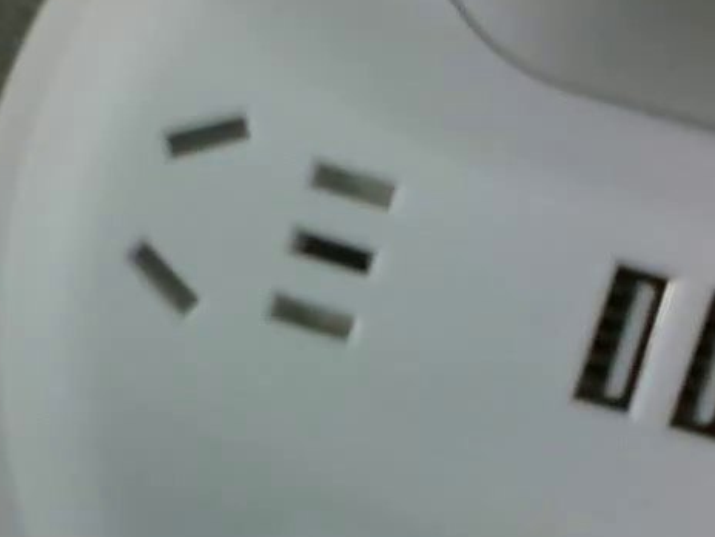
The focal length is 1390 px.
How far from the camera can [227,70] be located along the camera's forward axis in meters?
0.128

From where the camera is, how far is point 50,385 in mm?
129

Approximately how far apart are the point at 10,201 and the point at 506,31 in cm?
4.8

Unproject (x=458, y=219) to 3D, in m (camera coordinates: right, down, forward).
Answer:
(0.009, -0.004, 0.126)

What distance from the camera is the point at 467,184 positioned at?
126 mm

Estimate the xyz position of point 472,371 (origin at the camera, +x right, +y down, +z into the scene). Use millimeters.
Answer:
(10, 9, 125)

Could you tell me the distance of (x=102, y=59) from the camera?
0.422 feet

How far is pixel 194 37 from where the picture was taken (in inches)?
5.04

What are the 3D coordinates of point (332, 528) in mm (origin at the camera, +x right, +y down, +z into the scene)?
(-2, 23, 125)

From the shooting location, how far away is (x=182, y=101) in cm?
12.8

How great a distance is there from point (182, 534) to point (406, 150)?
4.0 centimetres

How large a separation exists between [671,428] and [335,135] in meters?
0.039

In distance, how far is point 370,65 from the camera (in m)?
0.127

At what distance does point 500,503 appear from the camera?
0.124 meters

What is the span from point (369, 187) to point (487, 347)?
0.018m

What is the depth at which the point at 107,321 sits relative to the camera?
128mm

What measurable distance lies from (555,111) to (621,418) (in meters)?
0.028
